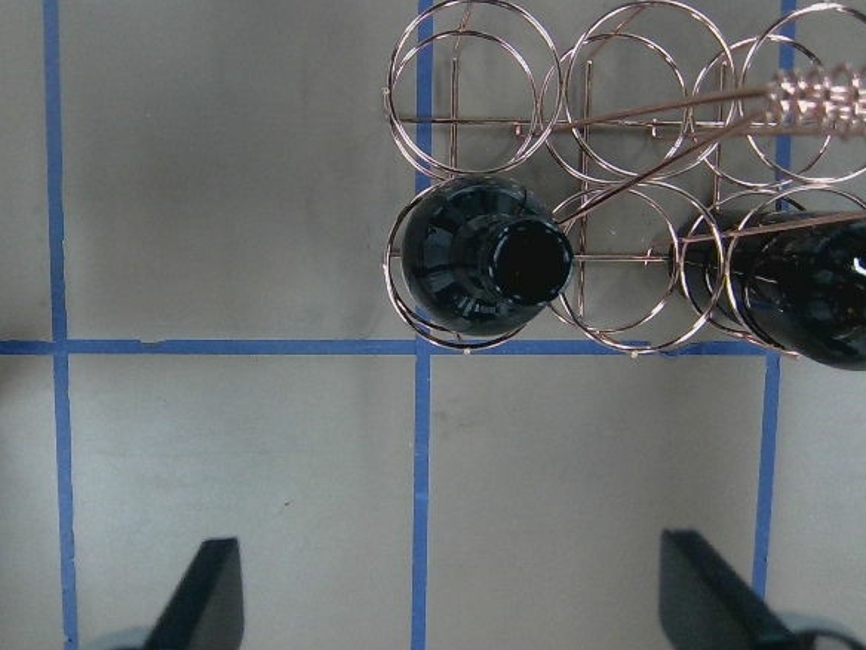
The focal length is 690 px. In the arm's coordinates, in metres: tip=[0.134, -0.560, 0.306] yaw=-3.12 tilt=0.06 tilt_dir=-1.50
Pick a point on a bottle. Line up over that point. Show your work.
Bottle: at (485, 251)
Going straight down, the gripper lands at: (415, 367)
Error right in the picture ≈ 0.016 m
Error up in the picture ≈ 0.070 m
Picture right, in the arm's axes = (cos(yaw), sin(yaw)) = (cos(-3.12), sin(-3.12)) = (-1.000, -0.022)
Picture up, in the arm's axes = (-sin(yaw), cos(yaw)) = (0.022, -1.000)
Move = error right · picture right + error up · picture up = 0.016 · (-1.000, -0.022) + 0.070 · (0.022, -1.000) = (-0.014, -0.070) m
Goal = tip + move = (0.134, -0.560) + (-0.014, -0.070) = (0.120, -0.630) m
Length of the move = √((-0.014)² + (-0.070)²) = 0.071 m
Lined up already (within 0.02 m)? 0.071 ≥ 0.02, so no
